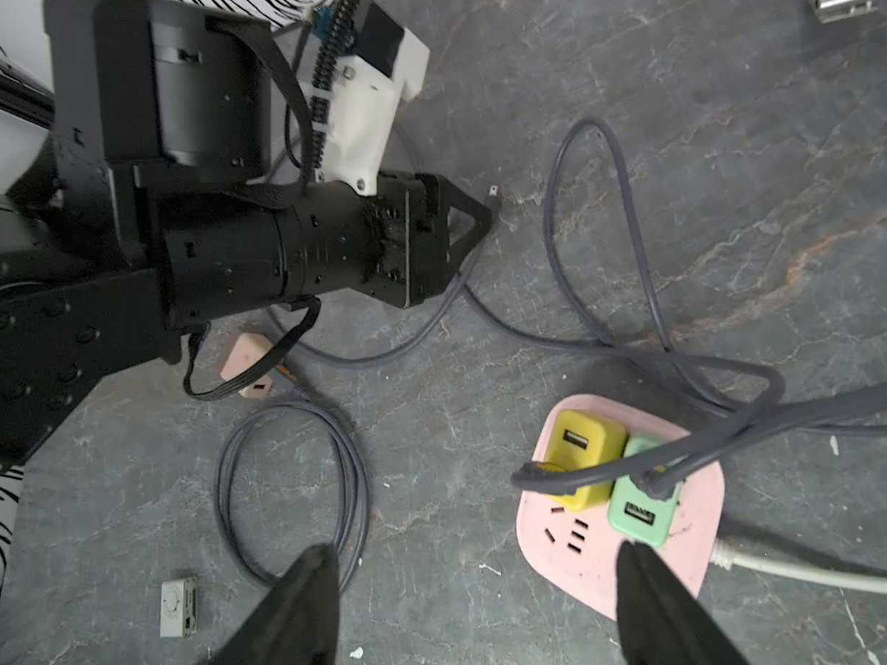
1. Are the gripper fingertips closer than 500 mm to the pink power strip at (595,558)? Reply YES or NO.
YES.
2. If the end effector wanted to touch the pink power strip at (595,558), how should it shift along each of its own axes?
Right by 61 mm, down by 146 mm, forward by 110 mm.
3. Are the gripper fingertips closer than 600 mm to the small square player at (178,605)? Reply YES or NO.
YES.
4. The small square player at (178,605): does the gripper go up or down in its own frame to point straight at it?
Down.
